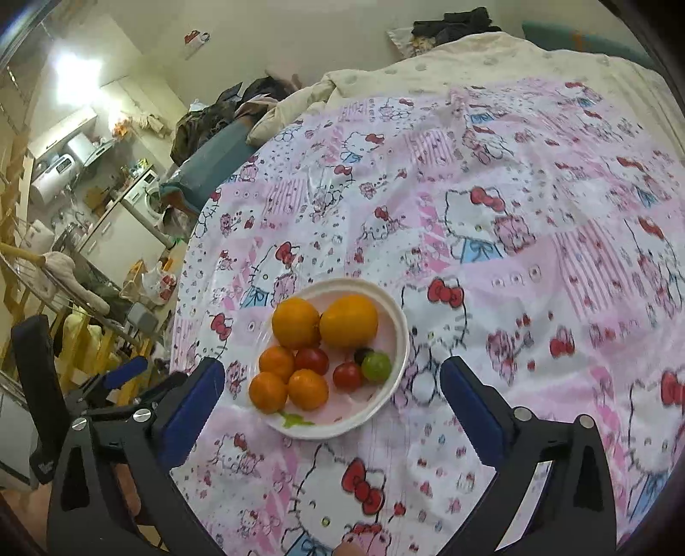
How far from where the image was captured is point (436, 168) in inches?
15.08

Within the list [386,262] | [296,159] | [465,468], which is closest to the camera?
[465,468]

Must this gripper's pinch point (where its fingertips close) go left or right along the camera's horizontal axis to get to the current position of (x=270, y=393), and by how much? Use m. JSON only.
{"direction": "left", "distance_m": 0.063}

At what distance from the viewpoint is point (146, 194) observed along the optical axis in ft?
6.937

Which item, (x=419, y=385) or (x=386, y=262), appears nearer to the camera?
(x=419, y=385)

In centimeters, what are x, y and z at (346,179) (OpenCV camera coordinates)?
(2.7, -19.5, 46.3)

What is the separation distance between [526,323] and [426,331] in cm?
10.5

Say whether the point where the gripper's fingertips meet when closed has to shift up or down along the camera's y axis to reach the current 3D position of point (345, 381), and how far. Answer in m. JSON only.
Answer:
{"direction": "down", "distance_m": 0.059}

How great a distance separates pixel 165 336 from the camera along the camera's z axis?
1.369m

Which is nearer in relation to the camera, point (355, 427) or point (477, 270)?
point (355, 427)

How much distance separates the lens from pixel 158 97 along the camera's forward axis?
82.64 inches

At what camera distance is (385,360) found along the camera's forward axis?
0.785 feet

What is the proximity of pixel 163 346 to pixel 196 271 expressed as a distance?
106.0 cm

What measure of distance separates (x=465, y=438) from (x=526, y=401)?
0.064 m

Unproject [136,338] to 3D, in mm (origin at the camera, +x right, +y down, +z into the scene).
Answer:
(-1464, 403, 1556)

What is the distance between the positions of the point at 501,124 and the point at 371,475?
577 mm

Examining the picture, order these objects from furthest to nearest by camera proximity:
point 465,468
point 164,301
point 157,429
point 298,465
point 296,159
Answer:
point 164,301 → point 296,159 → point 298,465 → point 465,468 → point 157,429

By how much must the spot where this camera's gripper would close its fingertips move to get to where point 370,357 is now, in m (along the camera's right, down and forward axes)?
(0.036, 0.033, 0.115)

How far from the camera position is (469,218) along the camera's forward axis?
0.298 metres

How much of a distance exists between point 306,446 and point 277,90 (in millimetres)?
1375

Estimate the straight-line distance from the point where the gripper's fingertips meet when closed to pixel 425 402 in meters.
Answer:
0.138

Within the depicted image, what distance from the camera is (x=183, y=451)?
69mm

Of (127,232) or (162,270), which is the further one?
(127,232)

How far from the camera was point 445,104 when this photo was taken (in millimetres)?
504

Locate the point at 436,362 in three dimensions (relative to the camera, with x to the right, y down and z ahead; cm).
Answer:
(9.7, 7.2, 22.5)

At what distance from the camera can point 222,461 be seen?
0.834 ft

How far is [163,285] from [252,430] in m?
1.883
